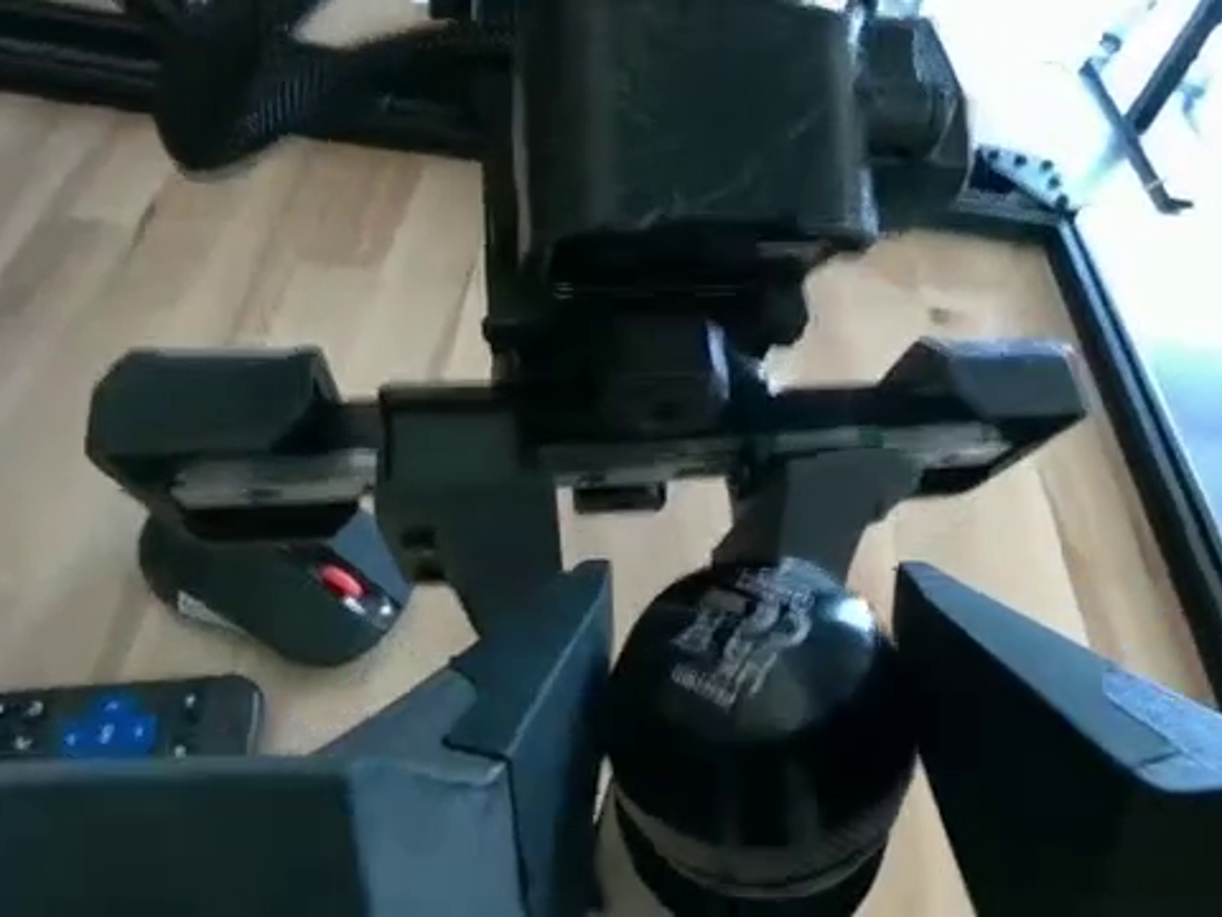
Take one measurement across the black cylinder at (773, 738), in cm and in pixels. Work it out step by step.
Physical size ≈ 3.3 cm
Endpoints: (607, 738), (912, 738)
Apparent size = 912 − 607 = 305 px
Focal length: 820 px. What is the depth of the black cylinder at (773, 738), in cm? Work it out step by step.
Depth = focal length × physical size / apparent size = 820 × 3.3 / 305 = 8.9 cm
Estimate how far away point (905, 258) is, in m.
0.519
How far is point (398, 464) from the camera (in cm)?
13.3
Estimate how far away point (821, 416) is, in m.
0.162
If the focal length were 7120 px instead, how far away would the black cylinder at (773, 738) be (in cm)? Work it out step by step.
Depth = focal length × physical size / apparent size = 7120 × 3.3 / 305 = 77.0 cm
